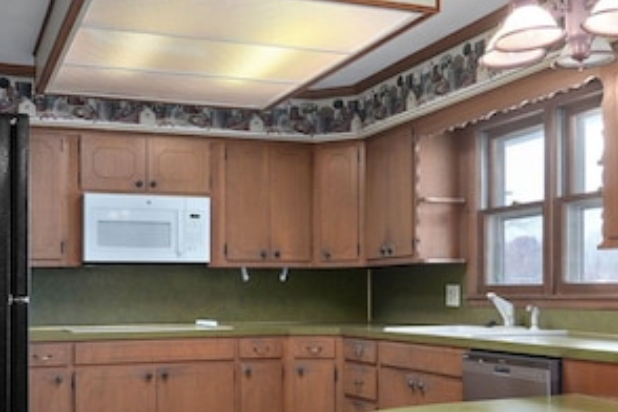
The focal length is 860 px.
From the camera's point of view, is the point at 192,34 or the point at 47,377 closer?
the point at 192,34

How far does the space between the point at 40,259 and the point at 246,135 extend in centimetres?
145

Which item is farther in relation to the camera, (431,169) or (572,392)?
(431,169)

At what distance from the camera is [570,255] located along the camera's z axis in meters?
4.17

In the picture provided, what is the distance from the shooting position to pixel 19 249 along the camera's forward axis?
254 centimetres

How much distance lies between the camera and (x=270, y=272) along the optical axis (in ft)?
18.7

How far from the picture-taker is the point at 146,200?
508cm

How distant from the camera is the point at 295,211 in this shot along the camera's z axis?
552cm

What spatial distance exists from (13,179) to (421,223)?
2783mm

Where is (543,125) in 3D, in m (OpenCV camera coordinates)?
(1.16, -0.40, 4.36)

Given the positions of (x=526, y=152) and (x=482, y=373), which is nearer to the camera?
(x=482, y=373)

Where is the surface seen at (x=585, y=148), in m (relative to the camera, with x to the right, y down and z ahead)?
(1.30, -0.27, 4.12)

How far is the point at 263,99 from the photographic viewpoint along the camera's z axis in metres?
4.72

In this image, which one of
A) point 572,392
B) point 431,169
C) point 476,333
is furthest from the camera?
point 431,169

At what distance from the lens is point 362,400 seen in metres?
4.77

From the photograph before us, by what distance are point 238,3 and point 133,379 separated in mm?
2323

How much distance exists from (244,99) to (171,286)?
1.42 m

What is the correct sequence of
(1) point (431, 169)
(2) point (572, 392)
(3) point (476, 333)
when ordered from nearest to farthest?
(2) point (572, 392)
(3) point (476, 333)
(1) point (431, 169)

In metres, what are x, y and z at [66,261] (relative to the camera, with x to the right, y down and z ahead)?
(-1.41, 0.33, 4.98)

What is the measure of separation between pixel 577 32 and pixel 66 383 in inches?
131

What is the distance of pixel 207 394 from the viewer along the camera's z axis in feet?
15.8

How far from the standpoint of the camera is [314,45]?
12.3 feet

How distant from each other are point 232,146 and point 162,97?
2.75ft
